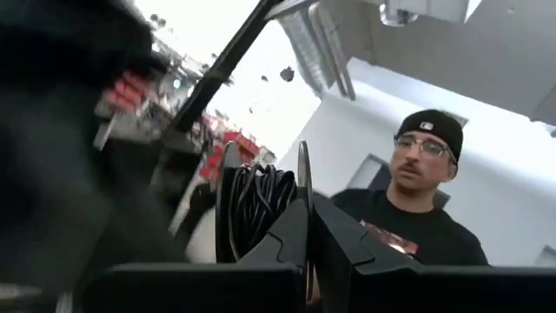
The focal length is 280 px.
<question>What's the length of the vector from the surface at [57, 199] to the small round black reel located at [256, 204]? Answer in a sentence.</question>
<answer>I'd say 67 mm.</answer>
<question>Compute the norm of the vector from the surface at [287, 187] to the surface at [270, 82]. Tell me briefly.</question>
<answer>roughly 4429 mm</answer>
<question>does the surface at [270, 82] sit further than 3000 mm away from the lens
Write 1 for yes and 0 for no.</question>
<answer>1</answer>
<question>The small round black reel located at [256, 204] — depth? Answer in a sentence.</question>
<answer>The depth is 115 mm.</answer>
